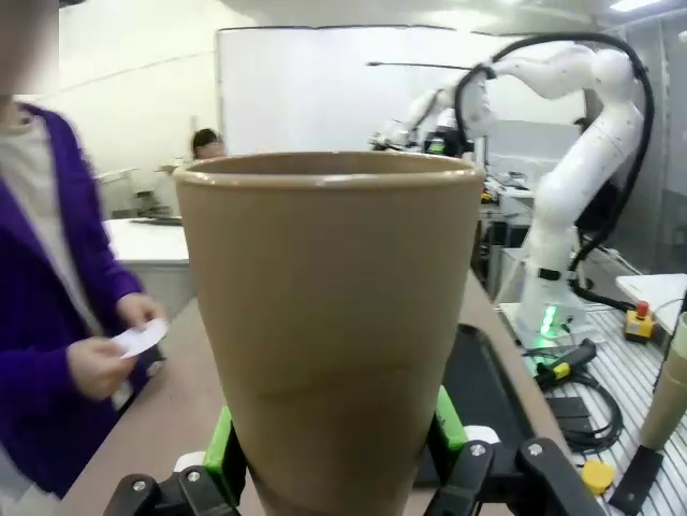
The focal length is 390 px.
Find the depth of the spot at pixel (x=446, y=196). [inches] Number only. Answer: 2.6
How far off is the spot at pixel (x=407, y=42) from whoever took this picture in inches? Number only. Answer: 111.0
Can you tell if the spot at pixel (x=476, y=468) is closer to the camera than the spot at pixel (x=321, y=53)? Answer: Yes.
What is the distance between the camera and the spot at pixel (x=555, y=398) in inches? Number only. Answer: 24.7
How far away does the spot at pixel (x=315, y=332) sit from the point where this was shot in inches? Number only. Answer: 2.8
